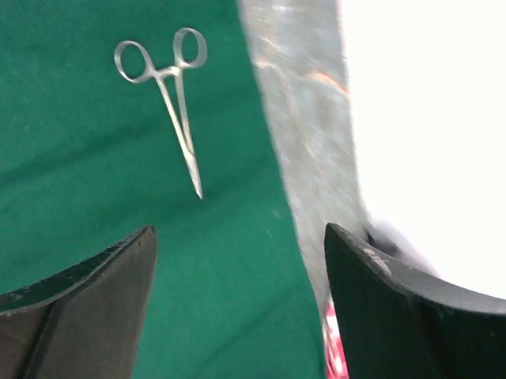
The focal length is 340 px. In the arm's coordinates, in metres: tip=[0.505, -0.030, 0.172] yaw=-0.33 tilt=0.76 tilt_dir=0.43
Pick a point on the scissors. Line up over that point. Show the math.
Scissors: pixel (171, 71)
Spot straight below the gripper: (126, 152)
Error right in the picture: about 0.043 m
Error up in the picture: about 0.059 m
Picture right, in the arm's axes = (cos(yaw), sin(yaw)) = (cos(-0.33), sin(-0.33)) = (0.946, -0.324)
Picture up, in the arm's axes = (-sin(yaw), cos(yaw)) = (0.324, 0.946)
Move = error right * picture right + error up * picture up = 0.043 * (0.946, -0.324) + 0.059 * (0.324, 0.946) = (0.060, 0.042) m
New position = tip + move = (0.505, -0.030) + (0.060, 0.042) = (0.565, 0.012) m
Distance to move = sqrt(0.060^2 + 0.042^2) = 0.073 m
Lined up before moving (within 0.02 m)? 0.073 >= 0.02, so no
